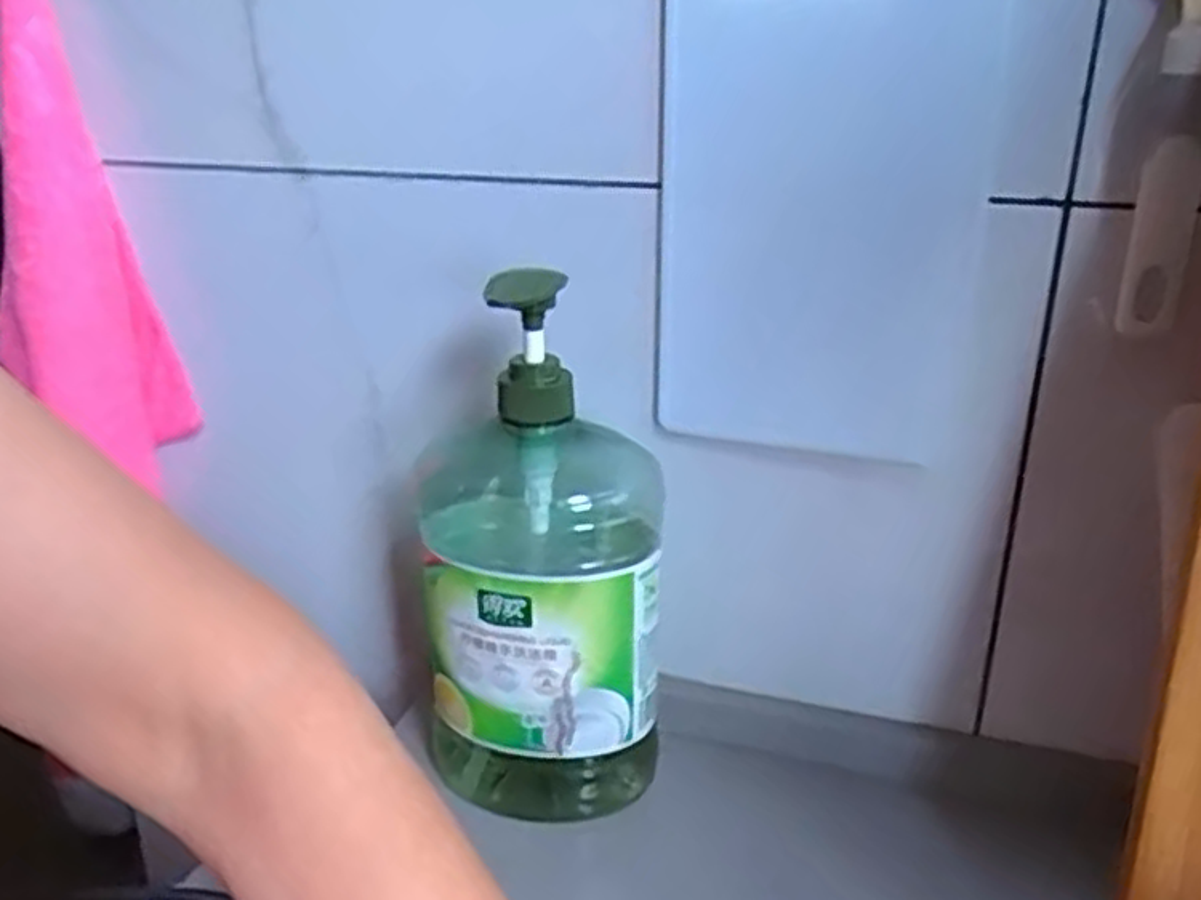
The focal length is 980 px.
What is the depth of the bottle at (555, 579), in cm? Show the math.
Opposite edges: (541, 268), (541, 822)
Actual size ≈ 27.6 cm
Apparent size = 822 - 268 = 554 px
Distance = focal length · actual size / apparent size = 980 · 27.6 / 554 = 48.8 cm
